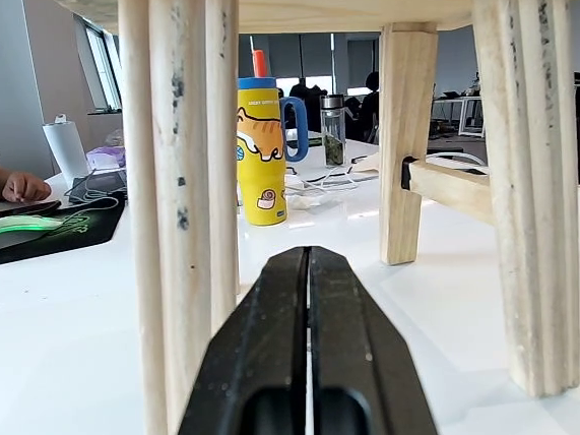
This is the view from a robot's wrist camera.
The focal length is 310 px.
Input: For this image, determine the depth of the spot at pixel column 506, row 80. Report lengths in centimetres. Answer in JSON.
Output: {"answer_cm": 13.1}
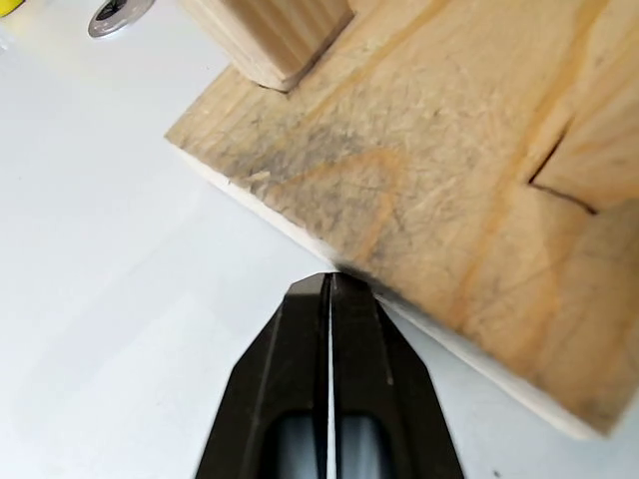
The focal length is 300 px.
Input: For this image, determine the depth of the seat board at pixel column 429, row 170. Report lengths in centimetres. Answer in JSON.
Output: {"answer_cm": 7.7}
